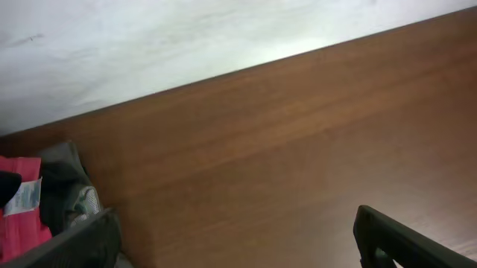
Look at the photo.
* **the black garment at (13, 181) L/R of the gripper:** left
* **the black garment at (13, 181) forward separation from fingertips along the gripper's pointing direction:** 13.5 centimeters
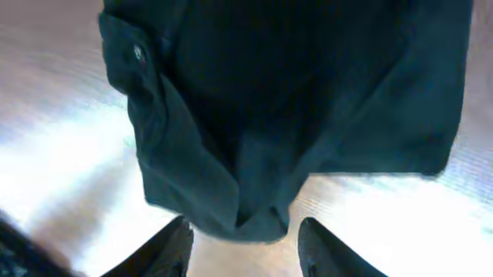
* **the black garment at (286, 88) L/R of the gripper:** right
* **the black garment at (286, 88) forward separation from fingertips along the gripper's pointing direction:** 9.2 centimeters
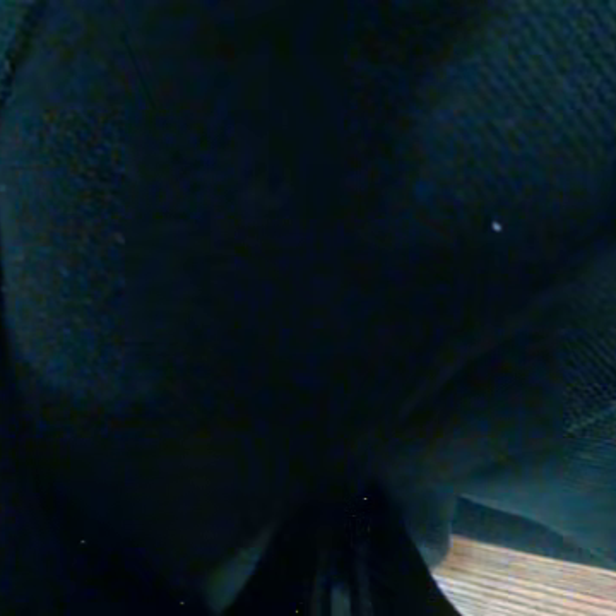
* **the black garment at (430, 255) L/R of the gripper:** right
* **the black garment at (430, 255) forward separation from fingertips along the gripper's pointing direction:** 2.8 centimeters
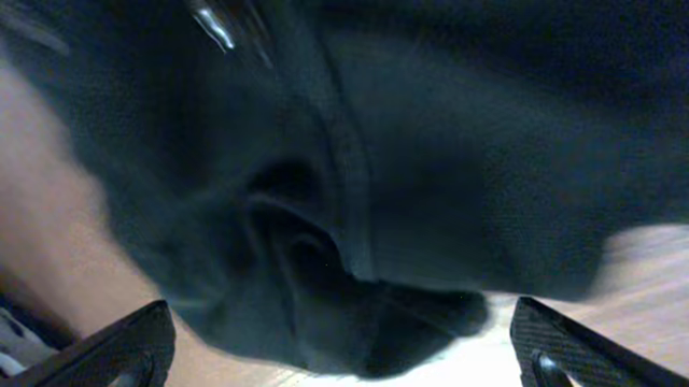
* **the black garment at (426, 156) L/R of the gripper:** right
* **the black garment at (426, 156) forward separation from fingertips along the gripper's pointing direction:** 4.2 centimeters
